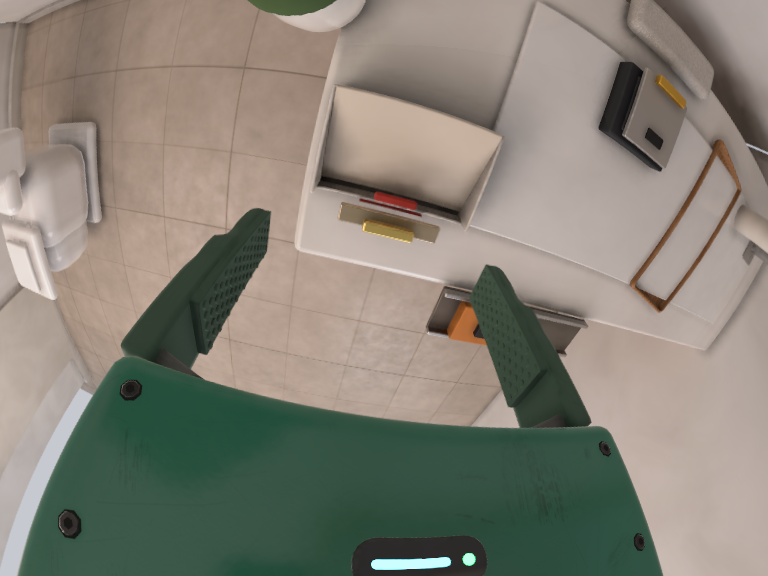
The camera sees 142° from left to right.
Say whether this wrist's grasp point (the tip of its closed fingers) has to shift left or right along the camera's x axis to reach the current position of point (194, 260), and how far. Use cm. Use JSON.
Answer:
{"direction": "left", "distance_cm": 5.8}

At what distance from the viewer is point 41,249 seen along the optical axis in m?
0.77

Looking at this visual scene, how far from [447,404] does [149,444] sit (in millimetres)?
2214

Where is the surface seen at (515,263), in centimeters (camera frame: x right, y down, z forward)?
(20.8, -3.9, 46.1)

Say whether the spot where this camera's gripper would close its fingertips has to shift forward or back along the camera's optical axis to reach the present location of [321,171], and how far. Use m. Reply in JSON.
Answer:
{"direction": "forward", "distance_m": 0.225}

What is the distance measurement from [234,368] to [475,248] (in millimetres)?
1861

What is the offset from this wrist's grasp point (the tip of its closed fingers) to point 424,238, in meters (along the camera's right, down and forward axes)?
(0.051, -0.044, 0.219)

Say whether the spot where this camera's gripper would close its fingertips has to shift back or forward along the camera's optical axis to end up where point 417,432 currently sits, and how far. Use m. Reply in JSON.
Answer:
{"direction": "back", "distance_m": 0.098}

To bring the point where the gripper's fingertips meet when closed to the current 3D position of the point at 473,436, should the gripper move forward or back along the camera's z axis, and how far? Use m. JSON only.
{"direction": "back", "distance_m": 0.096}

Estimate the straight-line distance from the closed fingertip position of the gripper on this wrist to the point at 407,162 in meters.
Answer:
0.25

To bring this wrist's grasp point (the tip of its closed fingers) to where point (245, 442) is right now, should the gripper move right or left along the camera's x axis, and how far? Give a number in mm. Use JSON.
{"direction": "left", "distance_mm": 17}

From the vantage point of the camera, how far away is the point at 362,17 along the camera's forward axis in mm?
267

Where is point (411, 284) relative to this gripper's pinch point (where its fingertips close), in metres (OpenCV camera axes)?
(0.134, -0.002, 1.328)

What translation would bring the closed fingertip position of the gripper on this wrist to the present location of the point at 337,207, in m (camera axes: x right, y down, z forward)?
(-0.060, -0.095, 0.263)

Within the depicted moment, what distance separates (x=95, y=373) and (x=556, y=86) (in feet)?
11.86

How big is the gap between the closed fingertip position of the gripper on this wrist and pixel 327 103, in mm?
289

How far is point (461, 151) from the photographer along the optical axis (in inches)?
12.93

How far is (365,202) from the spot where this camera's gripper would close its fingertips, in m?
0.24

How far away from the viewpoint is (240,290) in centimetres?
10.9

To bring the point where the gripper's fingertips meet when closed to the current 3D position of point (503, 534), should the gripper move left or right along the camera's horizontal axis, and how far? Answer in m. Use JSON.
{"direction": "right", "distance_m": 0.021}
